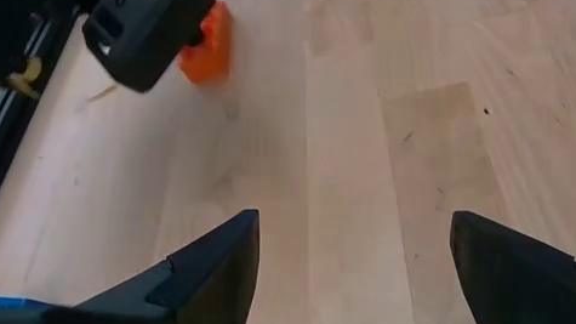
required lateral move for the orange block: Left.
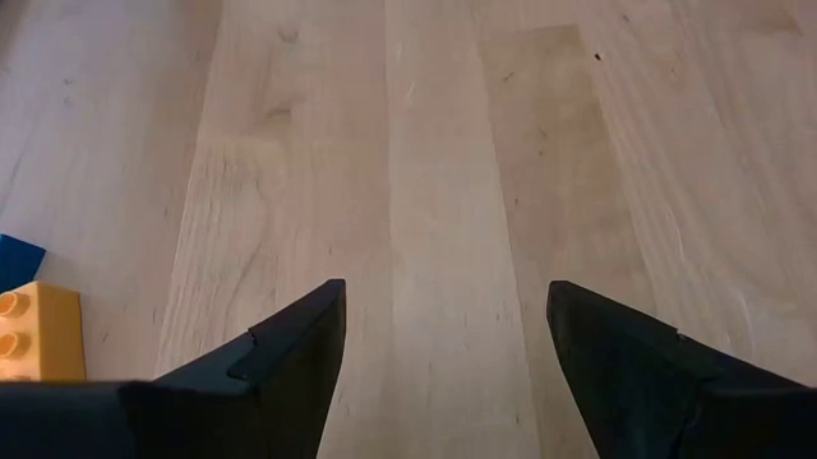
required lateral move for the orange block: Left.
